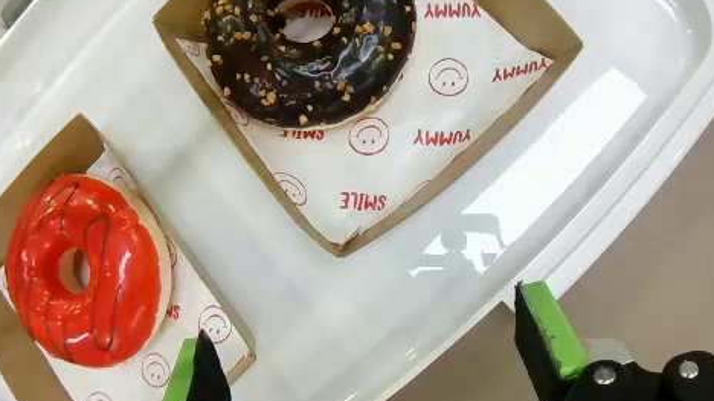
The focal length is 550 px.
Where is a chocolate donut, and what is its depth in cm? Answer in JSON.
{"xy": [324, 81], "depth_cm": 22.1}
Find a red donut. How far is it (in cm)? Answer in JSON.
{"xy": [96, 325], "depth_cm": 23.1}
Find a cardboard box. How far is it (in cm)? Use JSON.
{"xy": [75, 147], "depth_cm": 25.6}
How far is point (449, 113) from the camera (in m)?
0.234
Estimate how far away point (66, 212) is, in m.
0.240
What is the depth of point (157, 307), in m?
0.238
